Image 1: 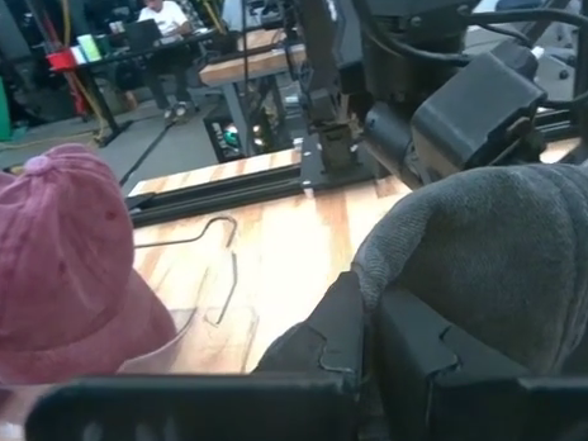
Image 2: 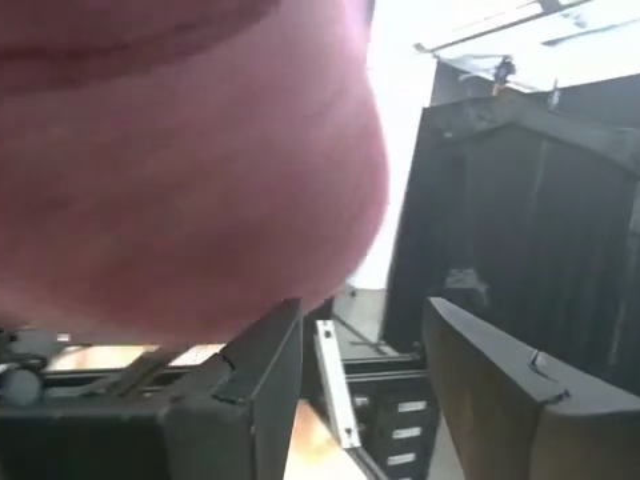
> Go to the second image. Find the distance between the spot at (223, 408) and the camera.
5.4 centimeters
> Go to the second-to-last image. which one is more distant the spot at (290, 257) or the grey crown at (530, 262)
The spot at (290, 257)
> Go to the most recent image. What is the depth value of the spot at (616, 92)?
174.6 centimeters
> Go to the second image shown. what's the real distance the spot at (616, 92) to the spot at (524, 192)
57.0 centimeters
